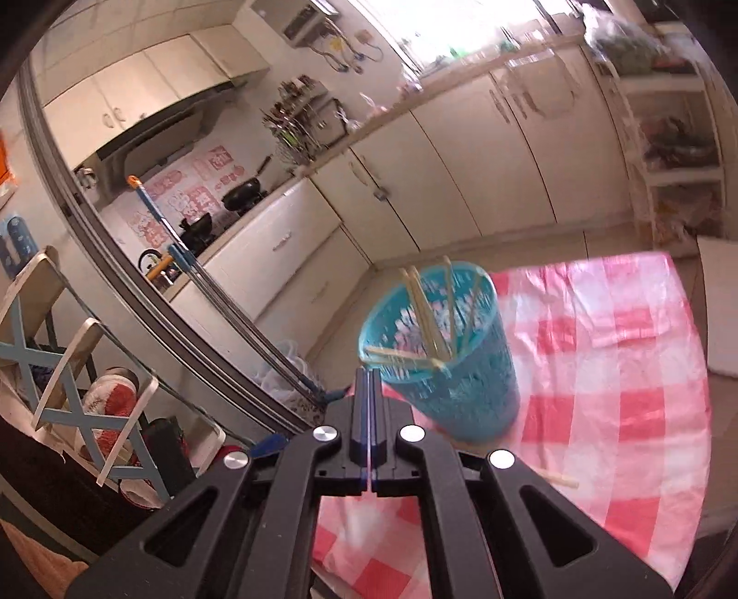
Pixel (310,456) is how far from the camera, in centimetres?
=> 6.9 centimetres.
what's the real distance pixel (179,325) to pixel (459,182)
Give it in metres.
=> 1.126 metres.
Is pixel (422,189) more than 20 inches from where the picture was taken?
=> Yes.
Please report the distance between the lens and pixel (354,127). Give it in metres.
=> 1.212 metres.
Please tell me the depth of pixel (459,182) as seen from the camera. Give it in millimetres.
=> 1077 millimetres.
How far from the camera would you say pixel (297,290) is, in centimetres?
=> 138.1 centimetres.
